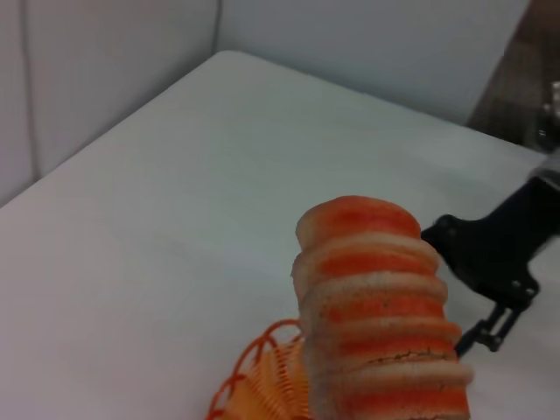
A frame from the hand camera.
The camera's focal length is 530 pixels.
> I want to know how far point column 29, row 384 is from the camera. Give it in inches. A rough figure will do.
14 inches.
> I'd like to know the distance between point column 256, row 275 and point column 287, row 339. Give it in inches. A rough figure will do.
3 inches.
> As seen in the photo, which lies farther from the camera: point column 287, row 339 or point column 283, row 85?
Point column 283, row 85.
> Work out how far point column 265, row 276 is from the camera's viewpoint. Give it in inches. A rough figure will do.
18 inches.
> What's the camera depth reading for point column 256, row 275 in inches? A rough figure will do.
18 inches.
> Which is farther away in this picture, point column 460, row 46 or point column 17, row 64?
Point column 460, row 46.
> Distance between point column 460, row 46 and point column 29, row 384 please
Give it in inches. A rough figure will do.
24 inches.
